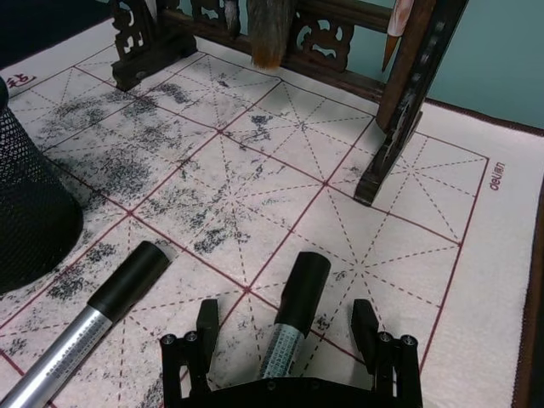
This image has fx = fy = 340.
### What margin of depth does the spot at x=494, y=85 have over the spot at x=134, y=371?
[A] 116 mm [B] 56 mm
[A] 116 mm

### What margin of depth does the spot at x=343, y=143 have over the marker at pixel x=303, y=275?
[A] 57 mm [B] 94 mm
[B] 94 mm

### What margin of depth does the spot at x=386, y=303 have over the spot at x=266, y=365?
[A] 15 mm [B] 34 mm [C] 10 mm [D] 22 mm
[B] 34 mm

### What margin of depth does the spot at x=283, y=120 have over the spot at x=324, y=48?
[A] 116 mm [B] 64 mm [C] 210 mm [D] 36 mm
[B] 64 mm

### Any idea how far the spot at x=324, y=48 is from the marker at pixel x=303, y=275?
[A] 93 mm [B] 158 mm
[B] 158 mm

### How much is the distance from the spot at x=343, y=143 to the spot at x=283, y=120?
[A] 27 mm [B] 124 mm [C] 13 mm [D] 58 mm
[D] 58 mm

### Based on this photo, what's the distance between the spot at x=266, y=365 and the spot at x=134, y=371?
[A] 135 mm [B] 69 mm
[B] 69 mm

